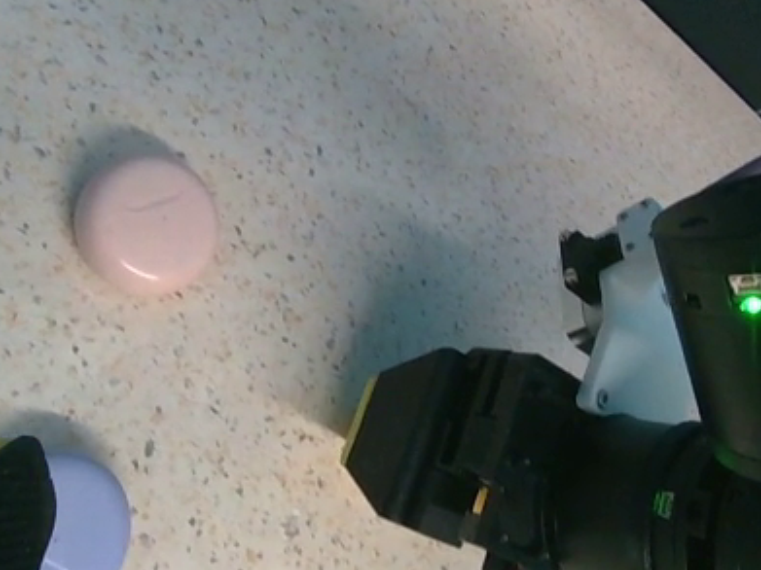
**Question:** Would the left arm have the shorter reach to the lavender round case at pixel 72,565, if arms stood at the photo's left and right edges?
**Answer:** yes

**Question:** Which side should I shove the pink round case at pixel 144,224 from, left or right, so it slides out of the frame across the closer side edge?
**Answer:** right

